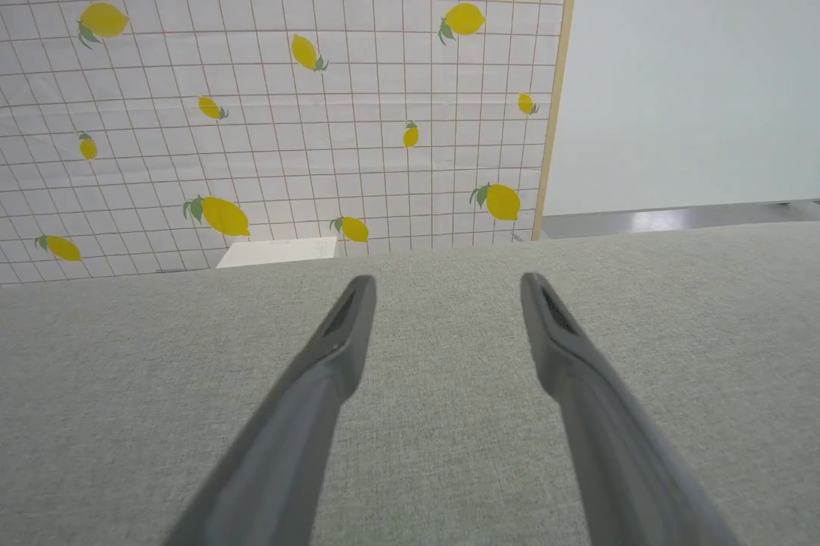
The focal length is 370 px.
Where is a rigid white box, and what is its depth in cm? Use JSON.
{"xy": [277, 249], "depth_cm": 78.9}
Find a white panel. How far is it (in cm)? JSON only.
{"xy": [711, 99], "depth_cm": 98.8}
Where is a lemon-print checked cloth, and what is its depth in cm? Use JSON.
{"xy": [255, 114], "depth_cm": 68.2}
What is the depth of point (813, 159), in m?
1.14
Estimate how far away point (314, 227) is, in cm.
81.6
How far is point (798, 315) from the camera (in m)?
0.24
